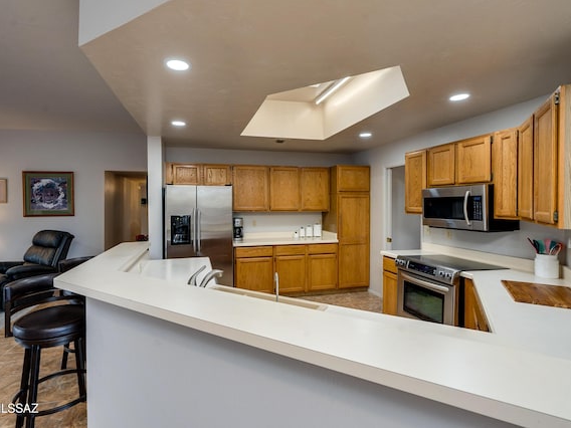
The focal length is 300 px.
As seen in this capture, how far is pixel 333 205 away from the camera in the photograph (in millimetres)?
5032

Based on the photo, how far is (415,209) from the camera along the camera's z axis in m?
3.65

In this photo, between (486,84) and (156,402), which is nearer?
(156,402)

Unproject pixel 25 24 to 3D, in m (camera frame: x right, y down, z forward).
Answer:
(-1.85, -1.35, 2.06)

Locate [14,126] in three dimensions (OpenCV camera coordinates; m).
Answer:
(-4.27, -1.39, 4.56)

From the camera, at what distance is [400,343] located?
84cm

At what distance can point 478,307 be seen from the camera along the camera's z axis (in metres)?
2.18

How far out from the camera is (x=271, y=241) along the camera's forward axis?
4.73m

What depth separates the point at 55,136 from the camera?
4868 mm

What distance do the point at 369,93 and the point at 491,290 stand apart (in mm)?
2128

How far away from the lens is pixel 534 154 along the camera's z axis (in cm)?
209

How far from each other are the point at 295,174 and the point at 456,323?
3.16m

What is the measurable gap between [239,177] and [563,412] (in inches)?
175

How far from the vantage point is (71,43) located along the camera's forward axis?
2.31 m

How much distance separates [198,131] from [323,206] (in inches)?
95.0

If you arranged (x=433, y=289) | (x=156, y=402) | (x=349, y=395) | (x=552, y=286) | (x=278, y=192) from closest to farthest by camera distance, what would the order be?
(x=349, y=395)
(x=156, y=402)
(x=552, y=286)
(x=433, y=289)
(x=278, y=192)

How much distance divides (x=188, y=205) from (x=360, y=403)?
3607 mm

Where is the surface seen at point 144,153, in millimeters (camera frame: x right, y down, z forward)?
(-2508, -1079, 5230)

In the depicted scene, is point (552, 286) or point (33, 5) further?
point (552, 286)

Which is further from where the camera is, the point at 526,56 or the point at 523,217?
the point at 523,217

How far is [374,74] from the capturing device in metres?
3.03

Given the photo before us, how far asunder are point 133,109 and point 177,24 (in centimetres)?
157

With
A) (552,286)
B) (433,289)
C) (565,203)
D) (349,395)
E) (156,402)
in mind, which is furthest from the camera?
(433,289)
